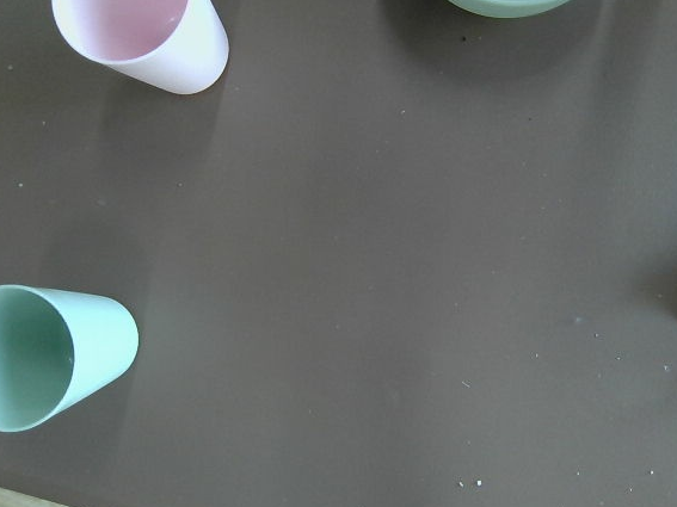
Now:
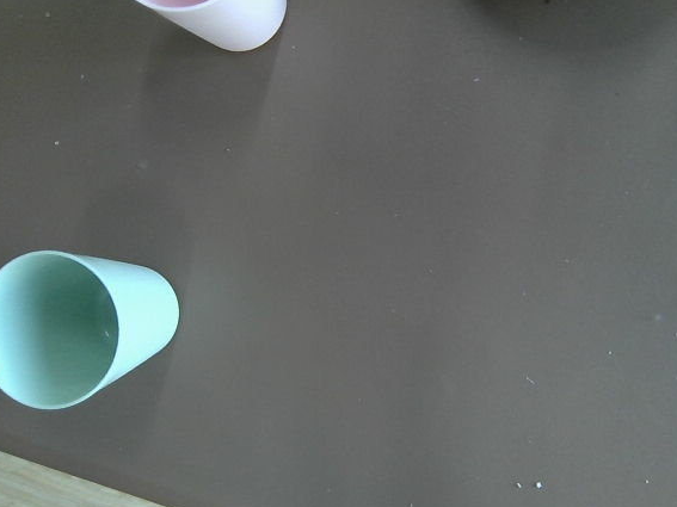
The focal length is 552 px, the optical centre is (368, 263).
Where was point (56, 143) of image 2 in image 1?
[20, 185]
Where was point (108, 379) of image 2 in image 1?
[65, 403]
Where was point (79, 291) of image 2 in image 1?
[42, 321]
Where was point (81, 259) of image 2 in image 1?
[40, 291]
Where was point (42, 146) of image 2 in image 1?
[6, 187]
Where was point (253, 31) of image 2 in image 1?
[199, 76]
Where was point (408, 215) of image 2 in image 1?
[348, 237]
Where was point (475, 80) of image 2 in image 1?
[402, 112]
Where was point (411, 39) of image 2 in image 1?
[342, 78]
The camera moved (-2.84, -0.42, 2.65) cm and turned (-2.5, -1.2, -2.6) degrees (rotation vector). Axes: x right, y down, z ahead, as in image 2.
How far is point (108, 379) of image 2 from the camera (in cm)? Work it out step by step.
Same point in image 1: (65, 403)
Lens distortion: small
With the camera's turn undone = (65, 403) rotated by (2.5, 1.2, 2.6) degrees = (77, 363)
Parallax in x = 77 - 108 = -31 px
Pixels from centre = 77 - 368 = -291 px
Depth = (focal length * move right - pixels from centre * move ahead) / parallax = (552 * (-2.84) - (-291) * 2.65) / (-31) = (-1567.68 - (-771.15)) / (-31) = -796.53 / (-31) = 25.7 cm
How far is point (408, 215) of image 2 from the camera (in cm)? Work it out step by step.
Same point in image 1: (348, 237)
Lens distortion: small
With the camera's turn undone = (348, 237) rotated by (2.5, 1.2, 2.6) degrees = (361, 212)
Parallax in x = 361 - 408 = -47 px
Pixels from centre = 361 - 368 = -7 px
Depth = (focal length * move right - pixels from centre * move ahead) / parallax = (552 * (-2.84) - (-7) * 2.65) / (-47) = (-1567.68 - (-18.55)) / (-47) = -1549.13 / (-47) = 33.0 cm
